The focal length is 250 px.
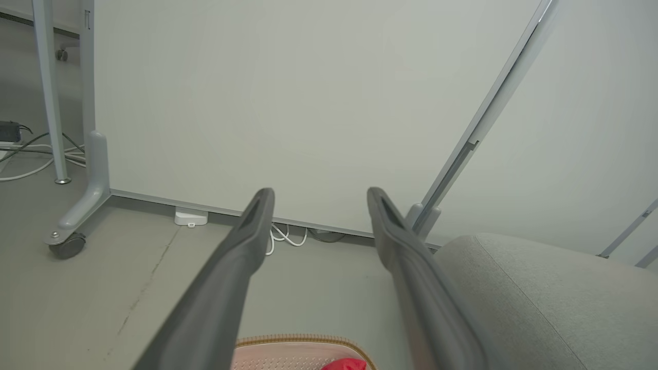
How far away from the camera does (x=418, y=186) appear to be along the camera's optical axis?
0.83 m

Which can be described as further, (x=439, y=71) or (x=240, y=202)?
(x=240, y=202)

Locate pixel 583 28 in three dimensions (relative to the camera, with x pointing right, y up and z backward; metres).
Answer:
(0.674, 0.398, -0.625)

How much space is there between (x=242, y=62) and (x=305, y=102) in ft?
0.55

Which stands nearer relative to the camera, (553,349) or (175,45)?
(553,349)

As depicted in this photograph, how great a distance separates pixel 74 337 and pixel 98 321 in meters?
0.04

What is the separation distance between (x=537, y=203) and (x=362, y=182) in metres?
0.72

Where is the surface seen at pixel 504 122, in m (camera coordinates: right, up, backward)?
(0.525, 0.168, -0.745)

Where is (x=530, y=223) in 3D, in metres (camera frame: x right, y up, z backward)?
(0.822, -0.189, -1.006)

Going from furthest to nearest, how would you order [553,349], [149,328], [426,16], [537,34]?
[537,34], [426,16], [149,328], [553,349]

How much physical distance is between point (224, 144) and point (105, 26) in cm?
33.6

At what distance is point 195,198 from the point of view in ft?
2.37

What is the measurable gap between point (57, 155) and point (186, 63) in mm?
529

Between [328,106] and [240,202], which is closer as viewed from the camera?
[328,106]

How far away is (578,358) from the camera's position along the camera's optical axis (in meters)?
0.34

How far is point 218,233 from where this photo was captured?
0.77 metres

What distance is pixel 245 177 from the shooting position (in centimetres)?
71.2

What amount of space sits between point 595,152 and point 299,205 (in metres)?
1.06

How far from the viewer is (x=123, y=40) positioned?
1.665 feet

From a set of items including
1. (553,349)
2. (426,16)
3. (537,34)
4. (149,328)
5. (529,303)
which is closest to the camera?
(553,349)

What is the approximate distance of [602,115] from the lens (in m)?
0.78

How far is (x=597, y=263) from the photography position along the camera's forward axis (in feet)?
2.01

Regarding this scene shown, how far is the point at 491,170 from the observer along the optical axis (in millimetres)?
835
